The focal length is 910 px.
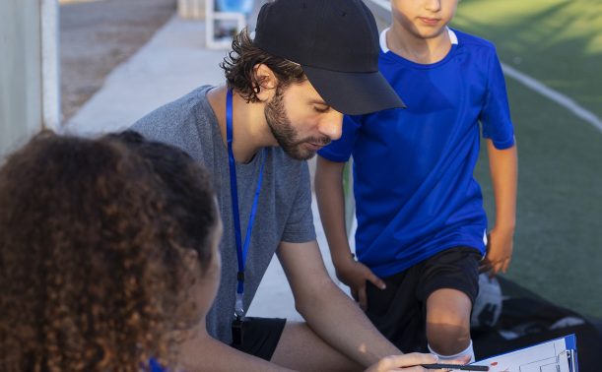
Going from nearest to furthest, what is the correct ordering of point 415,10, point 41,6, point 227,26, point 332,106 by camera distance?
point 332,106 < point 415,10 < point 41,6 < point 227,26

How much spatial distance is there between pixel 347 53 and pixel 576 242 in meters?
3.19

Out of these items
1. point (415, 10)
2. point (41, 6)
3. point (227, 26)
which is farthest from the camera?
point (227, 26)

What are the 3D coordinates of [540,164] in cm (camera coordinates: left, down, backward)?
(-177, -16, -675)

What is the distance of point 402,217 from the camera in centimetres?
323

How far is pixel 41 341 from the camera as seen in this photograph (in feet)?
4.90

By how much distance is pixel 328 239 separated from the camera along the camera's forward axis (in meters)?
3.31

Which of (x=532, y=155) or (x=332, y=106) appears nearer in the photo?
(x=332, y=106)

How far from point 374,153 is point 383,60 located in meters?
0.33

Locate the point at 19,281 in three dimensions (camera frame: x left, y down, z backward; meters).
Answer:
(0.46, 0.16, -1.48)

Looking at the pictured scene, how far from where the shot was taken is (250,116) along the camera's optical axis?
2584mm

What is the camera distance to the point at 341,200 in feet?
10.8

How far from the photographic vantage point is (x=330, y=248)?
332 centimetres

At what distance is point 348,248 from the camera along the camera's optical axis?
3.29 m

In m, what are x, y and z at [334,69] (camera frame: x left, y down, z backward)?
(-0.09, -0.32, -2.53)

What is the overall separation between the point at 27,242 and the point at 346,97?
1.21 meters

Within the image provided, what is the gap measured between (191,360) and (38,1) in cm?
317

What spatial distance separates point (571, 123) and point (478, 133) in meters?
4.83

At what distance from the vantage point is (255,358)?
2.34 metres

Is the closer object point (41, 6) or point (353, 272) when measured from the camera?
point (353, 272)

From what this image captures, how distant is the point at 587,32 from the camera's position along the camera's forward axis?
11461 millimetres

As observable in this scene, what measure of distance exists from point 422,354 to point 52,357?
1.08 m

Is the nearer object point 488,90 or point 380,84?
point 380,84
